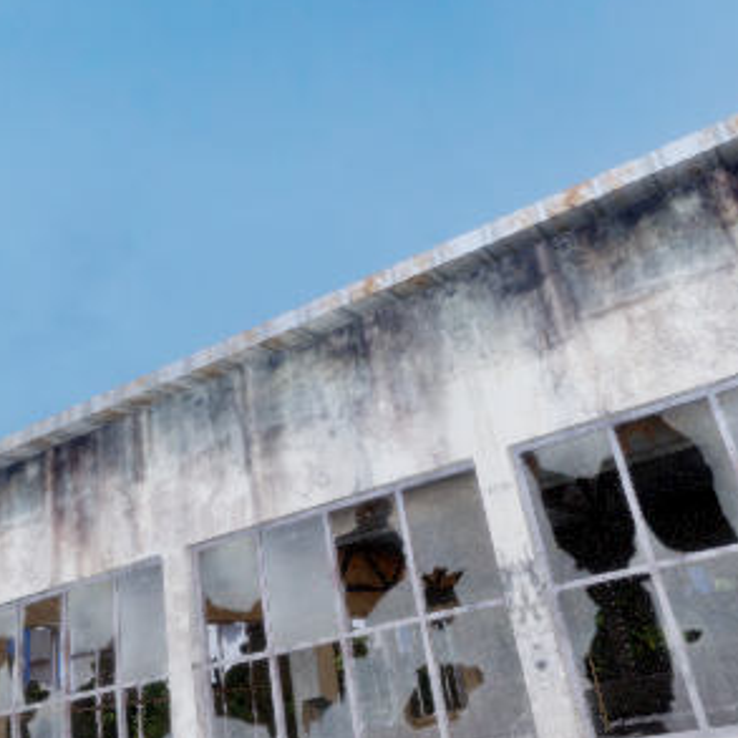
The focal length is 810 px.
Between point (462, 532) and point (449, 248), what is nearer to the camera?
point (449, 248)

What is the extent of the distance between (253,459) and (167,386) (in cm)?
151

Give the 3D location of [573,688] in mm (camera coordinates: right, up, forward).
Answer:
(1736, -2718, 7175)

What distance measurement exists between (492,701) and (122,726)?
726 inches

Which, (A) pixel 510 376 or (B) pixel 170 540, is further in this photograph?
(B) pixel 170 540

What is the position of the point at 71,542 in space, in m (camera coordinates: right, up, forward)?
(-3.85, -2.22, 10.51)

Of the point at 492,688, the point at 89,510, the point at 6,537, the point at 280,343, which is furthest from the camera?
the point at 492,688

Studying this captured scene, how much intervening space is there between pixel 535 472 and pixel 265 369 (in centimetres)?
378

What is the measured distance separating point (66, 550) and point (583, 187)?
777 cm

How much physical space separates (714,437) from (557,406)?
325cm

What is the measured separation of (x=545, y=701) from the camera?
280 inches

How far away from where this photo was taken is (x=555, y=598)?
7419 mm

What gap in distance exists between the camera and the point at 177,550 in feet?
31.4

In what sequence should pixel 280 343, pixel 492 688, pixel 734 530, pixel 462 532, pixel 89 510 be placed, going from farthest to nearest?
pixel 492 688 → pixel 462 532 → pixel 734 530 → pixel 89 510 → pixel 280 343

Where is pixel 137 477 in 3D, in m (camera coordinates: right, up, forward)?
(-2.93, -1.34, 10.20)

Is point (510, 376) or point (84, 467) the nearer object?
point (510, 376)

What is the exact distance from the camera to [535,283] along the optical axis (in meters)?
8.04

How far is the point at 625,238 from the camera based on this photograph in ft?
25.2

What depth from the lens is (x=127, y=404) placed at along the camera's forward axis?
1018 centimetres

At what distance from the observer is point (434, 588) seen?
83.5 ft

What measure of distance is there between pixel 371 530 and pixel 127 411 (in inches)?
150

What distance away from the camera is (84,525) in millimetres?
10477

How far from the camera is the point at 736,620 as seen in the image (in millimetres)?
27578
